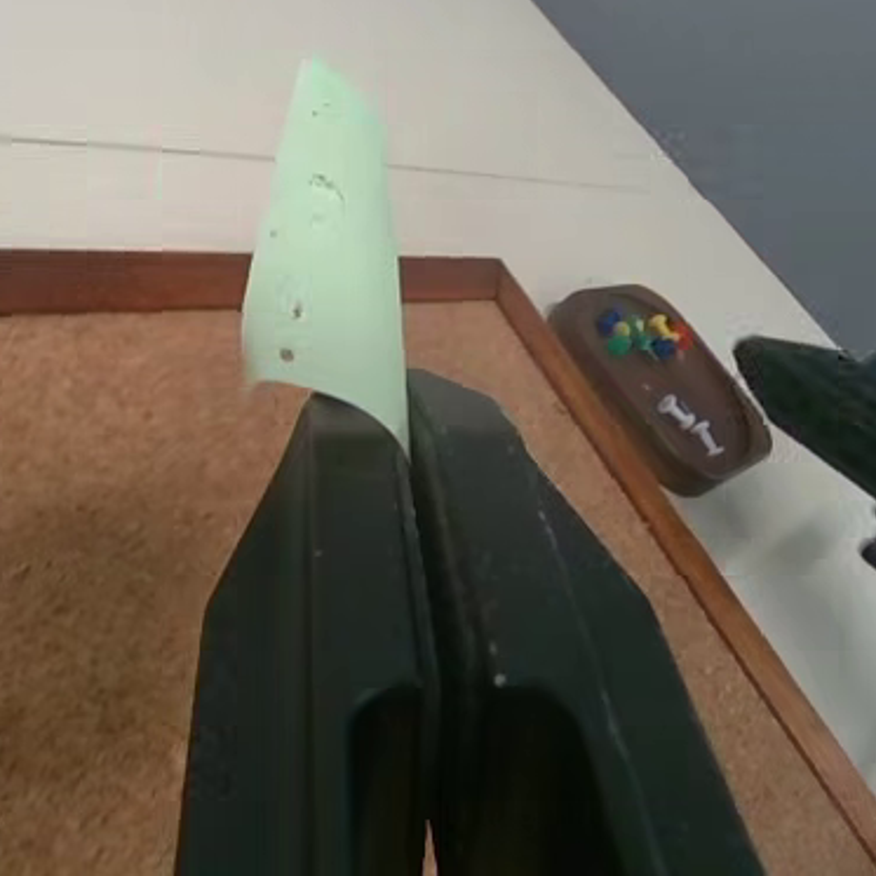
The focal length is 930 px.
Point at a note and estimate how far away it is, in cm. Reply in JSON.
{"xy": [327, 231], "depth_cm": 10.3}
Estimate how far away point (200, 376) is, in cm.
22.2
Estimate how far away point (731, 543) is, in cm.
32.5
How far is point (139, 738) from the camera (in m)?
0.157
